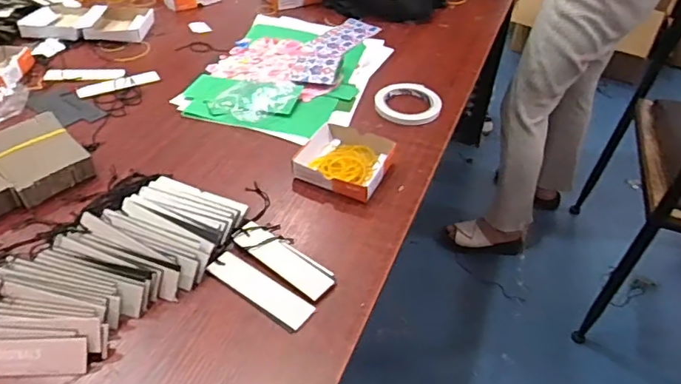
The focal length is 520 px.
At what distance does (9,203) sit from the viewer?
0.626 m

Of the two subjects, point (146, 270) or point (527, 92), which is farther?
point (527, 92)

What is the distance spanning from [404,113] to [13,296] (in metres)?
0.570

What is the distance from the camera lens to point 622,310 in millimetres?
1496

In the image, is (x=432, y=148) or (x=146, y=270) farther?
(x=432, y=148)

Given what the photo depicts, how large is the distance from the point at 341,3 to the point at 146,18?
1.358 feet

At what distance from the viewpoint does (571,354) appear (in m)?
1.368

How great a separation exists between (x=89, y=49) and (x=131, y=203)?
491 millimetres

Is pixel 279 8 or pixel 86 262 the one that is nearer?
pixel 86 262

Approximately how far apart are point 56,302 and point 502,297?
1238 mm

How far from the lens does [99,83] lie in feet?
2.796

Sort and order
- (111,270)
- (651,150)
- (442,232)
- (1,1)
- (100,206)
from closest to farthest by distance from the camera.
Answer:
(111,270) → (100,206) → (1,1) → (651,150) → (442,232)

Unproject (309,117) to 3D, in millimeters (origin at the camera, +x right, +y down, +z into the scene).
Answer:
(-48, -117, 798)

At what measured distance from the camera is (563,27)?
1.227 m

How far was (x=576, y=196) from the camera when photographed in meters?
1.769

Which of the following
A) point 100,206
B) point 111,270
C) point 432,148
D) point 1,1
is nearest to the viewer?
point 111,270

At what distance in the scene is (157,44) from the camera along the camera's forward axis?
0.977 meters

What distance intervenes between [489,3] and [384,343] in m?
0.878

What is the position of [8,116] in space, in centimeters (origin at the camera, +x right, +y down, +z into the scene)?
(-48.9, -11.2, 75.9)

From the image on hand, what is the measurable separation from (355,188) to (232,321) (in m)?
0.221

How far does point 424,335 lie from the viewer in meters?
1.355

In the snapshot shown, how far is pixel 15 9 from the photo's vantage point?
0.972 m

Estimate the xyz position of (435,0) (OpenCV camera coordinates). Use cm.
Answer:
(21.0, -42.3, 111.1)
